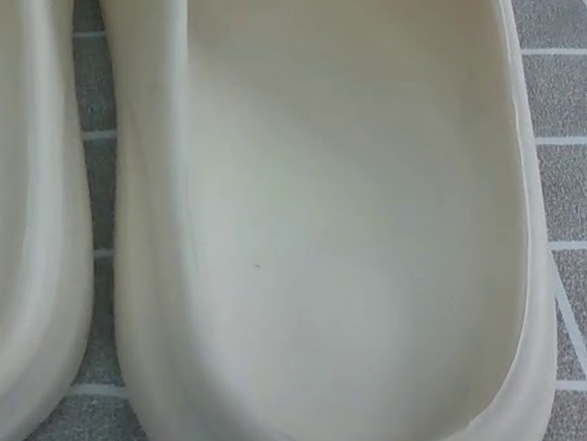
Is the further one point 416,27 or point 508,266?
point 416,27

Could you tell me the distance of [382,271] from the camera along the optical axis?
0.818ft

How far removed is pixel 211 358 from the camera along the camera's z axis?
21.0 cm

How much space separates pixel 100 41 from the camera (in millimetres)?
315

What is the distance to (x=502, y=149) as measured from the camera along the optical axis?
26.1 centimetres

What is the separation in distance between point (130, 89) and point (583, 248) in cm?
11.9

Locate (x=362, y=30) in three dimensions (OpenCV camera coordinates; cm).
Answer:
(1.8, -5.1, 30.9)

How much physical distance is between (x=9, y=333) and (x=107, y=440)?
0.114 feet

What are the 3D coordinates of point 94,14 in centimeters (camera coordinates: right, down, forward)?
(-5.6, -5.8, 32.2)

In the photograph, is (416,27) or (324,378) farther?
(416,27)

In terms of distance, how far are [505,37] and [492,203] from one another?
0.137ft

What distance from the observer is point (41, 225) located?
0.23 m

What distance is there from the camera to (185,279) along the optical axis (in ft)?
0.72

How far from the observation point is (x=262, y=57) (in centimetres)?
29.5

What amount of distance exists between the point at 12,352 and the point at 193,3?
0.421ft

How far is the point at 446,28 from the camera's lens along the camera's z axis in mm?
291

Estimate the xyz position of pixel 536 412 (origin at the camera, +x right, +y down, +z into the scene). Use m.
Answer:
(0.047, 0.037, 0.228)

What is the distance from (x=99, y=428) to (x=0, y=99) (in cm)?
8.3

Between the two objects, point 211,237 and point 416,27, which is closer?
point 211,237

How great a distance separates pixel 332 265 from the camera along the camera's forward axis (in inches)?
9.84

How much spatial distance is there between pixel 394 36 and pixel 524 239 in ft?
0.28
